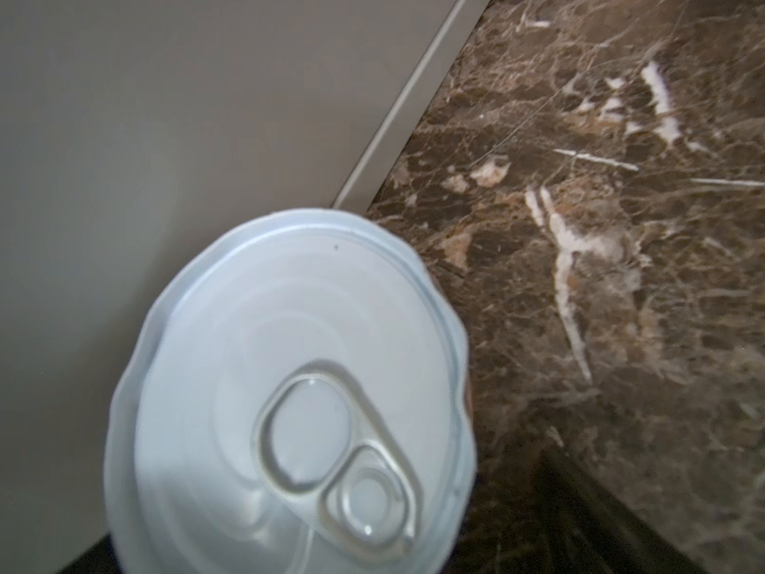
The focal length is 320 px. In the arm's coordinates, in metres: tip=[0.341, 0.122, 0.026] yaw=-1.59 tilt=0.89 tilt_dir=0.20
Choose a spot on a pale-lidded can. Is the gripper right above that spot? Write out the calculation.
Pale-lidded can: at (289, 397)
Where the gripper would land: (376, 467)
Error right in the image ≈ -0.005 m
Error up in the image ≈ 0.016 m
Image right, in the arm's axes = (cos(yaw), sin(yaw)) = (cos(-1.59), sin(-1.59)) = (-0.019, -1.000)
Image up, in the arm's axes = (-sin(yaw), cos(yaw)) = (1.000, -0.019)
Move = error right × image right + error up × image up = -0.005 × (-0.019, -1.000) + 0.016 × (1.000, -0.019) = (0.016, 0.005) m
Target = tip + move = (0.341, 0.122) + (0.016, 0.005) = (0.357, 0.127) m
Length of the move = √(0.016² + 0.005²) = 0.017 m
Lined up (within 0.02 m)? 0.017 < 0.02, so yes
